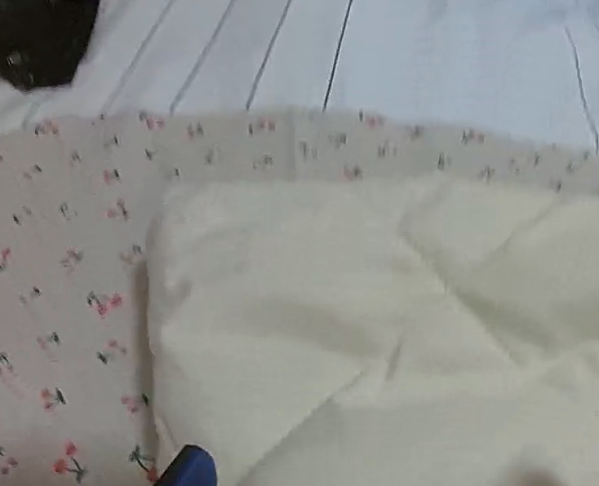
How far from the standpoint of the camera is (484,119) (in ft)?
1.228

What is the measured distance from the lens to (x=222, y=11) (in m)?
0.413

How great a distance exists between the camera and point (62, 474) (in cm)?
17.2

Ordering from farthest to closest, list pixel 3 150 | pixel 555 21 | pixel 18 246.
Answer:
1. pixel 555 21
2. pixel 3 150
3. pixel 18 246

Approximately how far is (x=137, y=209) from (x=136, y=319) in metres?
0.075

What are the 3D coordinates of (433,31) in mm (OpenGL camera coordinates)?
(113, 200, -428)

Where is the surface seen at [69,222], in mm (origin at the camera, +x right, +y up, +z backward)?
(-131, 15, -265)

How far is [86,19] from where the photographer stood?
0.367 metres

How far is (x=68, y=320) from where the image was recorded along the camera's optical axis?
0.730 ft

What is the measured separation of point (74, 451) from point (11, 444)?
31 mm

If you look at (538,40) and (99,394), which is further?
(538,40)

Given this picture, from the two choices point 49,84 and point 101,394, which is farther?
point 49,84

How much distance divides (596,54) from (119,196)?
47.9cm

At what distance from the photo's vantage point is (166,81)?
1.201 ft

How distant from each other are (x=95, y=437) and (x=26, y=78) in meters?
0.289

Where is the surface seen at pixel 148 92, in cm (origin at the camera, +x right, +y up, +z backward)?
(-11.6, 11.3, -35.7)

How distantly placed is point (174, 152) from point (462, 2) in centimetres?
34.7

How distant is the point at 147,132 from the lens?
326 millimetres

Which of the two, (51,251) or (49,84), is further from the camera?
(49,84)

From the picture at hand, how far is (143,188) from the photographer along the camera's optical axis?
28.8 centimetres

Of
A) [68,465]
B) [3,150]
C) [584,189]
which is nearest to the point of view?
[68,465]

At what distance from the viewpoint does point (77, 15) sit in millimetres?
361

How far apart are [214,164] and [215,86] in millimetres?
89
